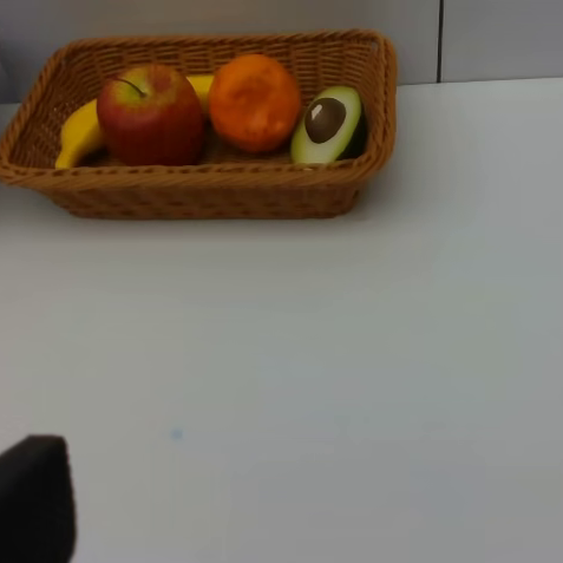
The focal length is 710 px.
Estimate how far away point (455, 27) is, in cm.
62.0
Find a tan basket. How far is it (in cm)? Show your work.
Location: (204, 196)
Endpoints: (1, 135), (395, 122)
Size in pixels = √((395 − 1)² + (135 − 122)²) = 394 px
True size ≈ 29.3 cm
Distance = focal length × true size / size in pixels = 710 × 29.3 / 394 = 52.8 cm
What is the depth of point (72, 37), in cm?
63.8
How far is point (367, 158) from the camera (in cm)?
49.3
